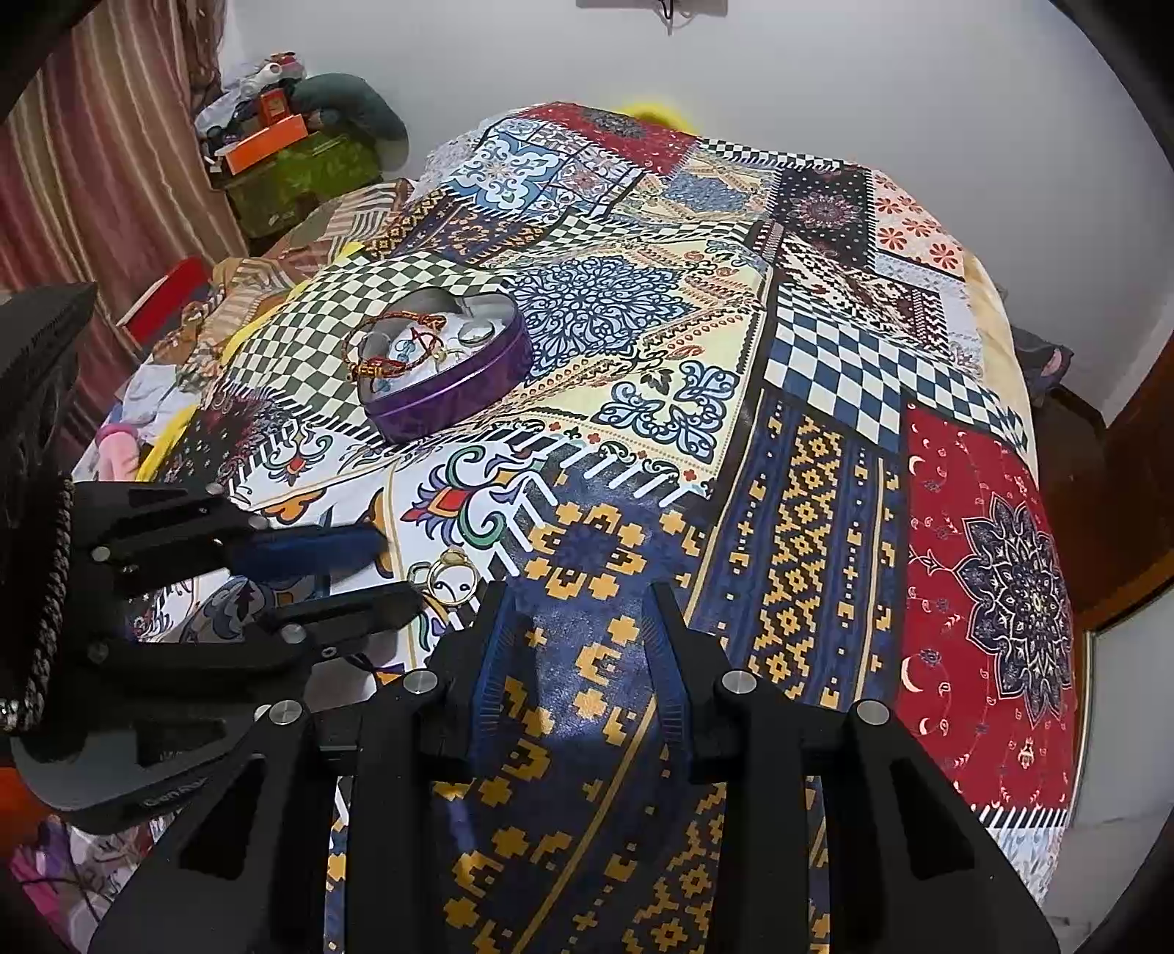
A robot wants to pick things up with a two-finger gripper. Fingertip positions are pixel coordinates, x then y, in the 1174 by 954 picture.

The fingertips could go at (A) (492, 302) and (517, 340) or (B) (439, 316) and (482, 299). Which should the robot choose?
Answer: B

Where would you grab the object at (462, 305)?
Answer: [[429, 328], [511, 291]]

